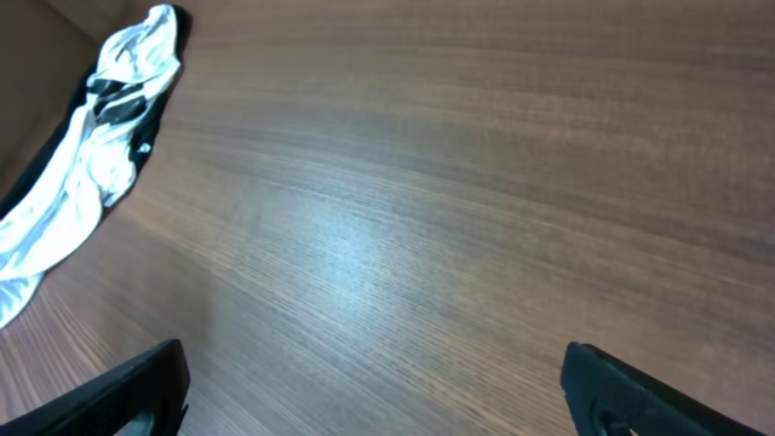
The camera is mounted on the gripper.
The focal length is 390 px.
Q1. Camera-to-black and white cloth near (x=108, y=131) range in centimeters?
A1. 53.9 cm

